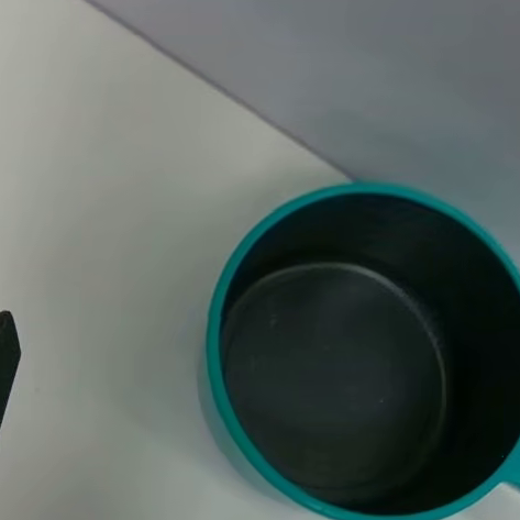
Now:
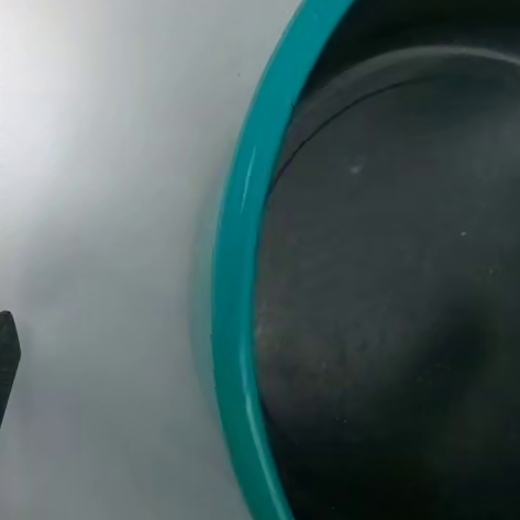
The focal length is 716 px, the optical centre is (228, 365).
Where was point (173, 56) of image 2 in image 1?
[189, 282]
